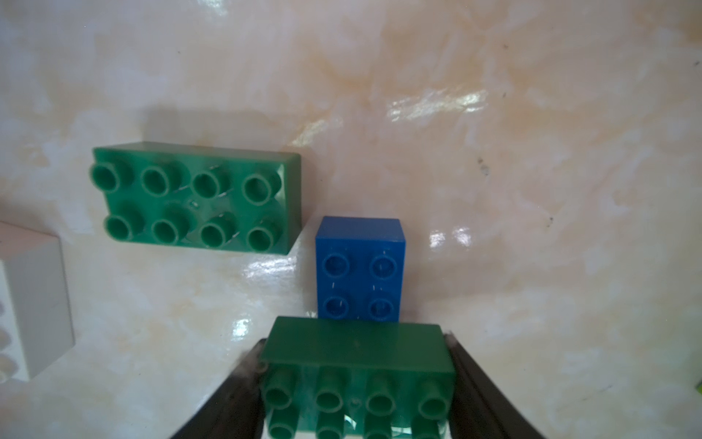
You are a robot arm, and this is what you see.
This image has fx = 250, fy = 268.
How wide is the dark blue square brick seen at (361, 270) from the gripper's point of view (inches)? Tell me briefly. About 1.2 inches across.
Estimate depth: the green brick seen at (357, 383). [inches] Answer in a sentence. Its depth is about 3.1 inches.
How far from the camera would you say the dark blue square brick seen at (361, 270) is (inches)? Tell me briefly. Close to 3.4 inches.
